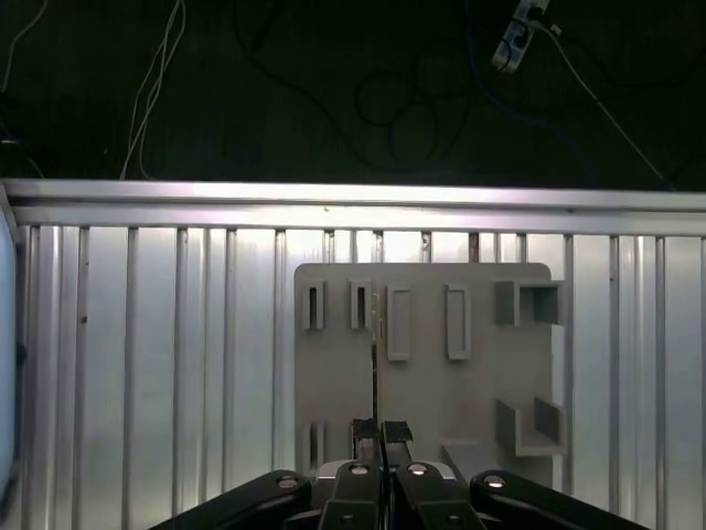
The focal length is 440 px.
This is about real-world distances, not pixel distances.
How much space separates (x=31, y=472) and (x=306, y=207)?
12.06 inches

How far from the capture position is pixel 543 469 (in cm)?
35.0

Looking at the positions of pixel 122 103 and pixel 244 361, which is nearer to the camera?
pixel 244 361

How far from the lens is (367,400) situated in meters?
0.35

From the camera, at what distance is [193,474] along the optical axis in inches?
13.79

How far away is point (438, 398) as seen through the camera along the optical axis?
1.143 ft

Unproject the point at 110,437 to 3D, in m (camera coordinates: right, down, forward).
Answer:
(-0.194, 0.134, 0.349)

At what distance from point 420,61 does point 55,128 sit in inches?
39.88

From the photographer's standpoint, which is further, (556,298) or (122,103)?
(122,103)

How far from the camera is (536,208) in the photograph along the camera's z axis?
14.34 inches

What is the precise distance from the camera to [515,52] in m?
1.19

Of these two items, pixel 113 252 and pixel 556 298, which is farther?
pixel 113 252

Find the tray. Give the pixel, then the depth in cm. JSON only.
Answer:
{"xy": [474, 387], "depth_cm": 34.9}

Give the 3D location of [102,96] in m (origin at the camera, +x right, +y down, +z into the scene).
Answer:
(-0.680, -0.477, 1.181)

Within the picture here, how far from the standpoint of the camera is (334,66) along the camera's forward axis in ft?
3.90

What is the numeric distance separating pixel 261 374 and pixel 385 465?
0.24 m

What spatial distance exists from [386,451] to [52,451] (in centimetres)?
34.2

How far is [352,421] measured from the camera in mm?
346
